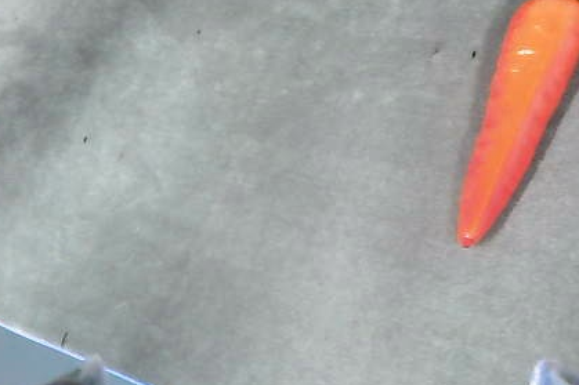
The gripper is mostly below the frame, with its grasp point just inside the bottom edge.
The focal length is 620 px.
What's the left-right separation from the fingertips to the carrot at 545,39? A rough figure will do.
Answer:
11 centimeters right
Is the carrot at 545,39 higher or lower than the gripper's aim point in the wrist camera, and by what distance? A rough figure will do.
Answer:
6 centimeters up
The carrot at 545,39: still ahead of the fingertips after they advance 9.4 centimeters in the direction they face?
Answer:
yes
